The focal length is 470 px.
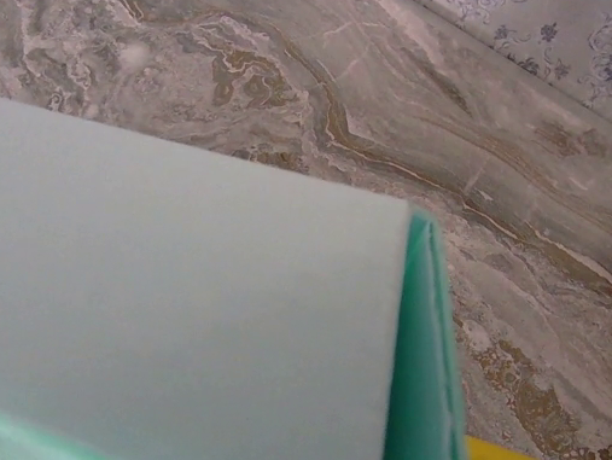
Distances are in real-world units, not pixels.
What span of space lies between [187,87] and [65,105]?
0.217 feet

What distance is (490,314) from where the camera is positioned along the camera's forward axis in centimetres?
24.6

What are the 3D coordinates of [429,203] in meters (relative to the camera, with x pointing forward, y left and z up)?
(0.272, -0.071, 0.015)

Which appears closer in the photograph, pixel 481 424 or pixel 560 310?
pixel 481 424

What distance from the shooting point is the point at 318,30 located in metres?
0.320

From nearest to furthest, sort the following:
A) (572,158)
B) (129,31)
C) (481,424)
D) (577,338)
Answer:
1. (481,424)
2. (577,338)
3. (129,31)
4. (572,158)

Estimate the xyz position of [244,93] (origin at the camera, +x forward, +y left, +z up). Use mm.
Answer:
(283, 36, 81)

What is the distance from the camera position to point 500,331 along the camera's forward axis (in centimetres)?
24.3

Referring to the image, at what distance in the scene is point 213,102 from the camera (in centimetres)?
27.6

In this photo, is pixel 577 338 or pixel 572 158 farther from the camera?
pixel 572 158

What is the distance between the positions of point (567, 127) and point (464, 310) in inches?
6.65

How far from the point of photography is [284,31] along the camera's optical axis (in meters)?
0.313

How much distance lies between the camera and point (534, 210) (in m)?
0.285

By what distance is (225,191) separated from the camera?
0.081m

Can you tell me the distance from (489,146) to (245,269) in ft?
0.884

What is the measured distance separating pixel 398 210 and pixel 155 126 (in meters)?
0.211

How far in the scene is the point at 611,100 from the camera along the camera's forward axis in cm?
34.7

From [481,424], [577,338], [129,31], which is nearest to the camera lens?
[481,424]

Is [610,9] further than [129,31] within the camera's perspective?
Yes

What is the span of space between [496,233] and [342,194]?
0.705ft

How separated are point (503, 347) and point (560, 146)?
0.153 meters

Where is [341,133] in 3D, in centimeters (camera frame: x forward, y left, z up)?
(28.3, -2.1, 5.7)

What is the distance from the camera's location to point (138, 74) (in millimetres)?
275
